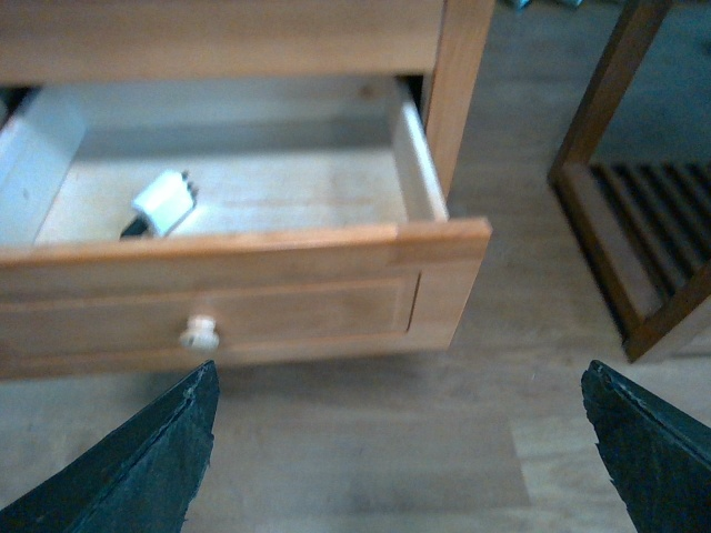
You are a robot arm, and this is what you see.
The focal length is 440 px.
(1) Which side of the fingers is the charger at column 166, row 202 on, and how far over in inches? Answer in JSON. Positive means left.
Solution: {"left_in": 7.0}
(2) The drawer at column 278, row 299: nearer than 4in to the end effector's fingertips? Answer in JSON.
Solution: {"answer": false}
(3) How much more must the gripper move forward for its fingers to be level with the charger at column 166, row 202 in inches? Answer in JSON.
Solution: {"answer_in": 11.4}
